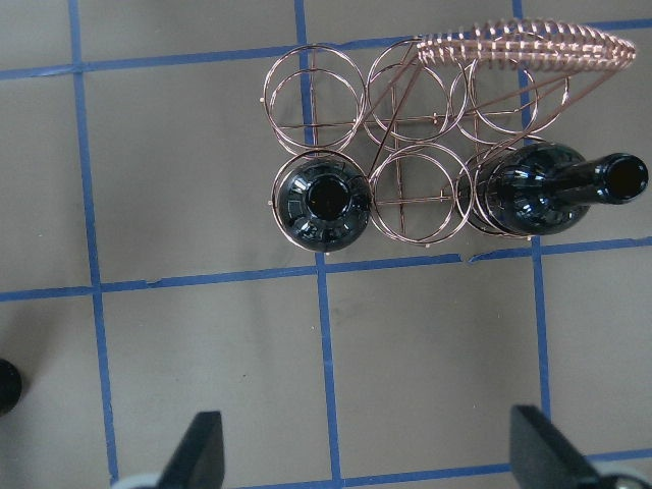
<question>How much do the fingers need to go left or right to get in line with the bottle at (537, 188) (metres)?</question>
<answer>My estimate is 0.139 m right.</answer>
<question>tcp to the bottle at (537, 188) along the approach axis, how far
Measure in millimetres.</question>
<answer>189 mm along the approach axis.</answer>
